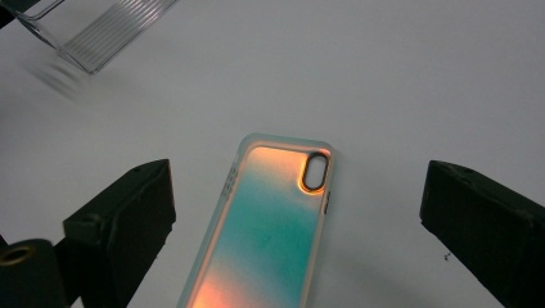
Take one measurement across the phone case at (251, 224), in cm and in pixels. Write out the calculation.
Physical span: about 7.6 cm
Opposite edges: (212, 216), (318, 239)
Span in the image = sqrt((318 - 212)^2 + (239 - 216)^2) = 108 px
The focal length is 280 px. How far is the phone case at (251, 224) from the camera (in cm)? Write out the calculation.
Distance from the camera = focal length * physical span / span in the image = 280 * 7.6 / 108 = 19.7 cm
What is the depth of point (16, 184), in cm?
25.7
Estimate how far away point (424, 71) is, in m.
0.22
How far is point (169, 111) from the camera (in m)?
0.26
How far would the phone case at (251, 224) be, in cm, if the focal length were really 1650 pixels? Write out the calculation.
Distance from the camera = focal length * physical span / span in the image = 1650 * 7.6 / 108 = 116.1 cm
